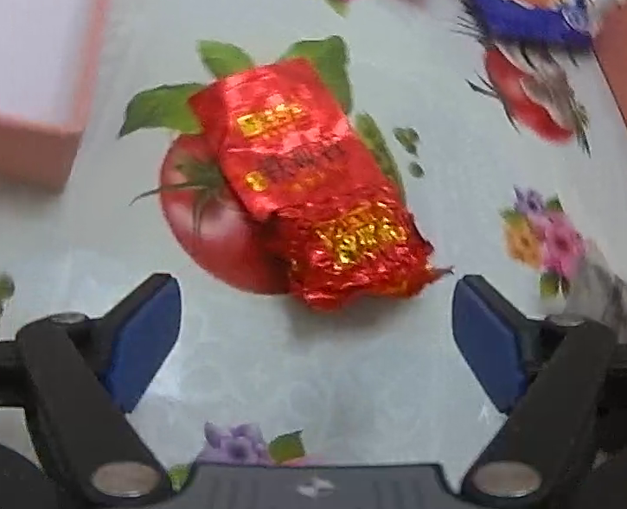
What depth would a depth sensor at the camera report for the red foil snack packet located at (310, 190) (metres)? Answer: 0.225m
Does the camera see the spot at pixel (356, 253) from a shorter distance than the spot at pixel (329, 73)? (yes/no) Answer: yes
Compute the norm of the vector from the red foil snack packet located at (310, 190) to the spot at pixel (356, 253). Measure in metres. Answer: 0.033m
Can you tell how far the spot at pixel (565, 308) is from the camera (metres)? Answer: 0.267m
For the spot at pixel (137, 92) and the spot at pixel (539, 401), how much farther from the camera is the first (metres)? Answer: 0.140m
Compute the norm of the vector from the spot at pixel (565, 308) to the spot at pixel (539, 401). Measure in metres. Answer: 0.203m
